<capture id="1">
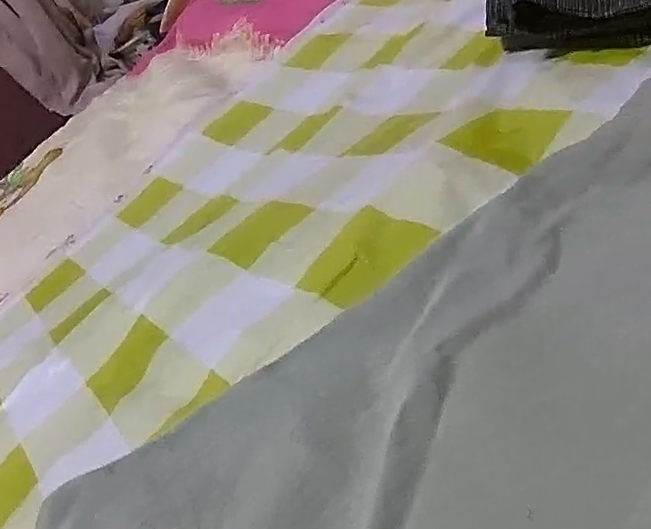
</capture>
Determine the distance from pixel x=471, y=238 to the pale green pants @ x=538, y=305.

2.1 inches.

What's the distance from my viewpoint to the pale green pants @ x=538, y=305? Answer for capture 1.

8.6 inches.

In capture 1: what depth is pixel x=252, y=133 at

22.3 inches.

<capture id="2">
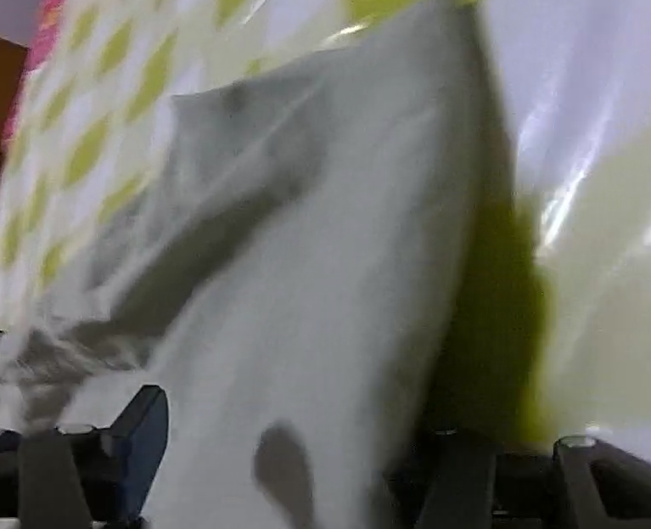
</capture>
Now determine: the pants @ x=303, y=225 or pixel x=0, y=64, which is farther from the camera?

Pixel x=0, y=64.

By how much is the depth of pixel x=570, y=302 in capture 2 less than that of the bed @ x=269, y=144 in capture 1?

16.4 inches.

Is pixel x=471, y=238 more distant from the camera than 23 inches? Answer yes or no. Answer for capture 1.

No.

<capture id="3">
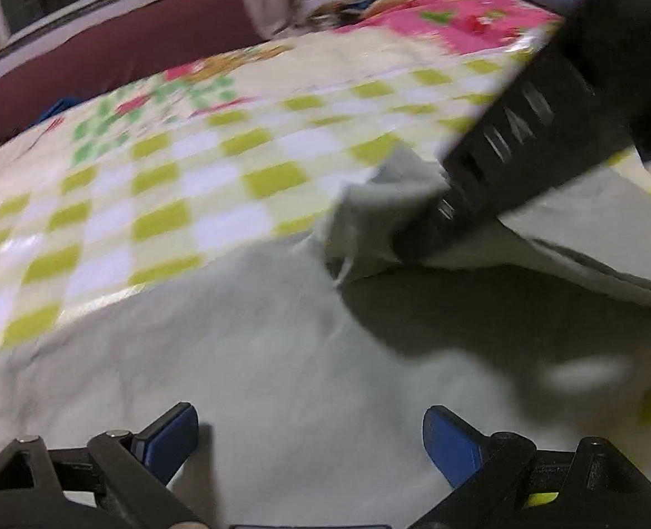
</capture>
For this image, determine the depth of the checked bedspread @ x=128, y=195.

15.8 inches.

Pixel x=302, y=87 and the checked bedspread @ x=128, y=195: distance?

13.5 inches.

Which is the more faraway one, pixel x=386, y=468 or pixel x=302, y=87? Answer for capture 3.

Pixel x=302, y=87.

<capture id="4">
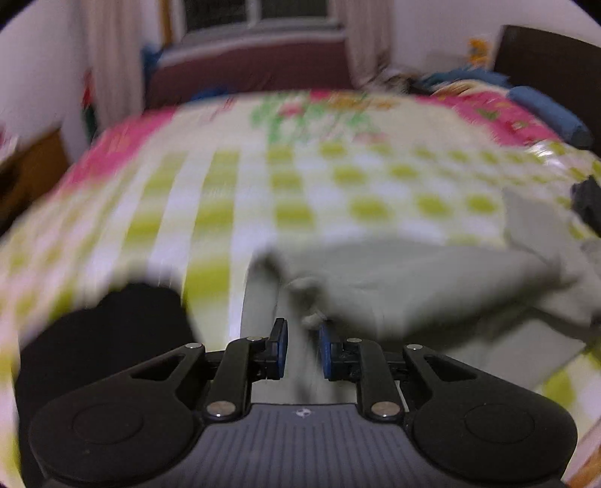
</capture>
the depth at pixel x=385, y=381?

2.8 inches.

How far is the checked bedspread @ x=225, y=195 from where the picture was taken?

15.5 inches.

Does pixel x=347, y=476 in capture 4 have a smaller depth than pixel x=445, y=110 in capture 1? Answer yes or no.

Yes.

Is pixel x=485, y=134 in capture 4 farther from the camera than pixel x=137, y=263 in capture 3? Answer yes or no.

Yes.

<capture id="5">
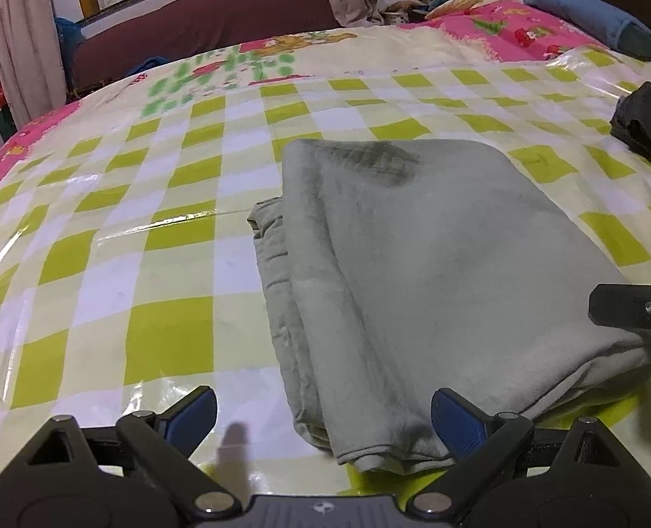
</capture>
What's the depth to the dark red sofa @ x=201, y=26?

65.0 inches.

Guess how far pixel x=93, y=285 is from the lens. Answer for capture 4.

10.7 inches.

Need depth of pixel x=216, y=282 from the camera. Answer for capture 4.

11.1 inches.

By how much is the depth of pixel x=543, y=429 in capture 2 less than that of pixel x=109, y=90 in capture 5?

31.1 inches.

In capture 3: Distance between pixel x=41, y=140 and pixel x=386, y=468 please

39.4 inches.

